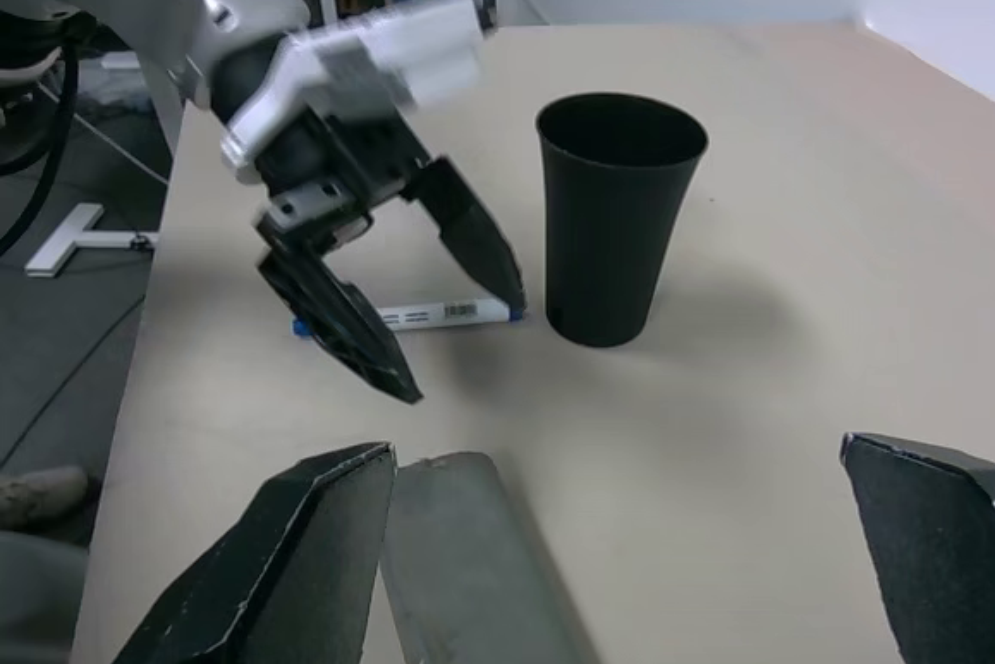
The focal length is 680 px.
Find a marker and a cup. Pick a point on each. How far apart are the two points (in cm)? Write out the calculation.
Marker: pixel (475, 312), depth ≈ 37.5 cm
Cup: pixel (650, 136), depth ≈ 33.9 cm
Gap in the image plane ≈ 12.5 cm
Depth gap = 37.5 − 33.9 = 3.6 cm
Straight-line distance = √(gap in the image plane² + depth gap²) = √(12.5² + 3.6²) = 13.0 cm
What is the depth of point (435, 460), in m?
0.284
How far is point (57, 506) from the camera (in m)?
0.920
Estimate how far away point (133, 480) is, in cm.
28.8
